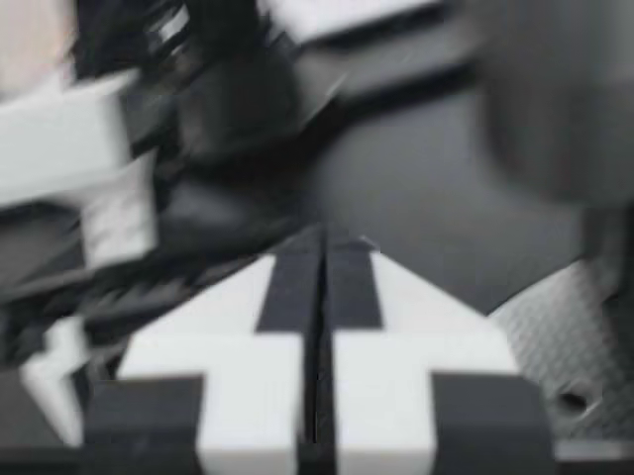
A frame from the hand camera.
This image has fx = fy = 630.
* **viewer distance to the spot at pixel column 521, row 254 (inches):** 18.3
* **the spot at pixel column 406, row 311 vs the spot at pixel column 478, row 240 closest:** spot at pixel column 406, row 311
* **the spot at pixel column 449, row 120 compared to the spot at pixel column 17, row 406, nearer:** spot at pixel column 17, row 406
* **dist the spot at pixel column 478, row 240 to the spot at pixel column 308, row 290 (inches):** 16.5
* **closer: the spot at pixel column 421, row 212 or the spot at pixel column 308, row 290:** spot at pixel column 308, row 290
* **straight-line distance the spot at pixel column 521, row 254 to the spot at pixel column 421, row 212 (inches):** 3.7
